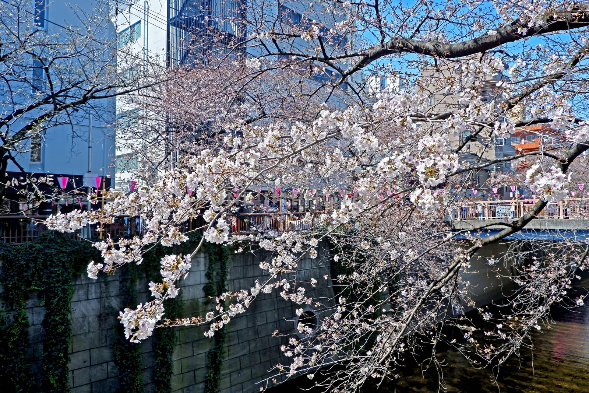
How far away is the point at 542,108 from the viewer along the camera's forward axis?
13.6 feet

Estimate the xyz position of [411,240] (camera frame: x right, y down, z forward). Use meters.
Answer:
(2.44, 0.91, 8.43)

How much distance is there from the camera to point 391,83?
22.3ft

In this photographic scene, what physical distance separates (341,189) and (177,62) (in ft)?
28.9

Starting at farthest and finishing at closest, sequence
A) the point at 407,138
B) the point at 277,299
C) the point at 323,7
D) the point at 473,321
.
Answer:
1. the point at 473,321
2. the point at 277,299
3. the point at 323,7
4. the point at 407,138

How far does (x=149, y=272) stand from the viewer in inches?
330

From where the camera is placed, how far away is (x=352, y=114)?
3543mm

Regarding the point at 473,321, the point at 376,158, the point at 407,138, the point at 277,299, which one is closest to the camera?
the point at 407,138

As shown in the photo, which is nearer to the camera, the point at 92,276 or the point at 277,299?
the point at 92,276

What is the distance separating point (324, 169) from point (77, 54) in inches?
254

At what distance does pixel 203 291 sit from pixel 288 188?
3353 millimetres

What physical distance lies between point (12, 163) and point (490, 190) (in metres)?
18.5

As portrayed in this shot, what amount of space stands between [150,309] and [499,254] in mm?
20912

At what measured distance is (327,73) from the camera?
538 centimetres

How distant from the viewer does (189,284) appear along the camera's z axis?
29.6 ft

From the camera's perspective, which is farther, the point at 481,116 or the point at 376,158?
the point at 376,158

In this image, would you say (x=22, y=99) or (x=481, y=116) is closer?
(x=481, y=116)

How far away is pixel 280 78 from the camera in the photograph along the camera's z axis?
14.5 m

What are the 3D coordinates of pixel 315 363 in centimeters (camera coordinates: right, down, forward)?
(28, 222, 537)

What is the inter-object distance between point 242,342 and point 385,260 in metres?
5.25

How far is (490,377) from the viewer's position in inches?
414

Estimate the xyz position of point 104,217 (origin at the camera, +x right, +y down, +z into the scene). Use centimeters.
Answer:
(-186, 20, 396)

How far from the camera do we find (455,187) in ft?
20.7
